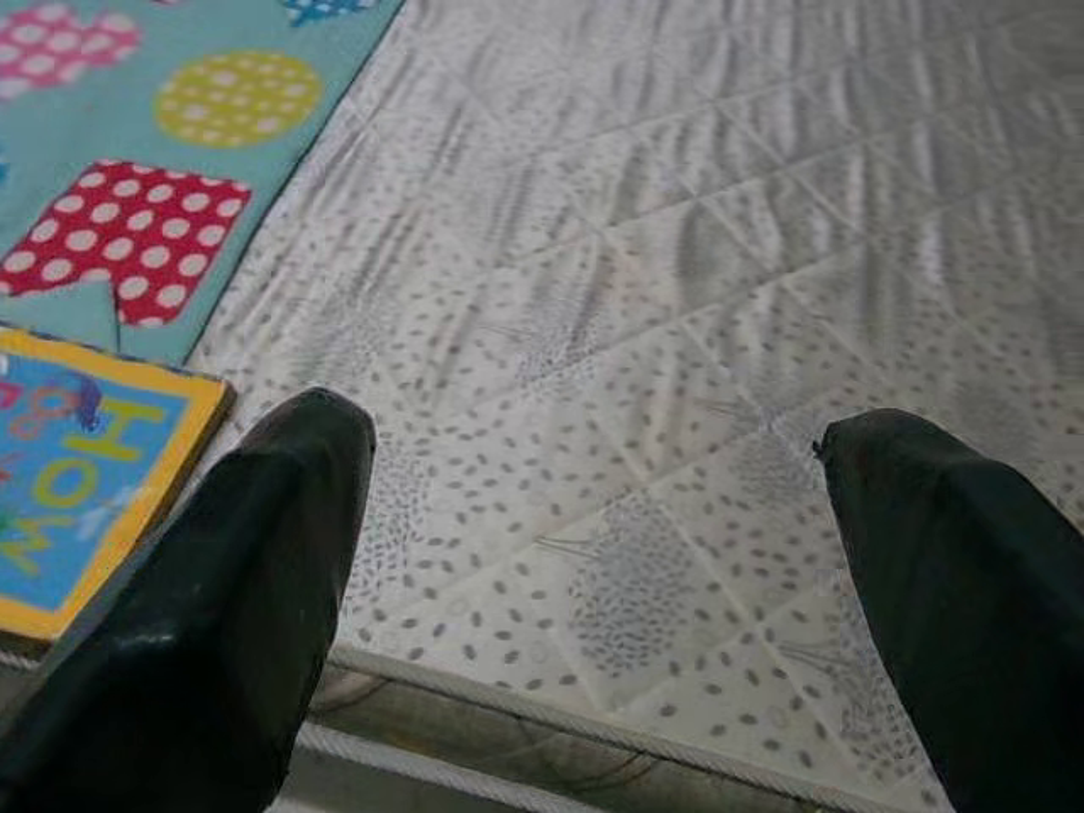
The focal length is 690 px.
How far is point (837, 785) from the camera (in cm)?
35.3
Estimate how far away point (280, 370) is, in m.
0.452
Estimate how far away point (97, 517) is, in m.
0.379
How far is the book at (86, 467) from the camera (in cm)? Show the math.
Real size ≈ 17.0 cm
Edge pixels: (41, 640), (115, 358)
Apparent size = sqrt((115 - 41)^2 + (640 - 358)^2) = 292 px
Distance = focal length * real size / apparent size = 690 * 17.0 / 292 = 40.2 cm
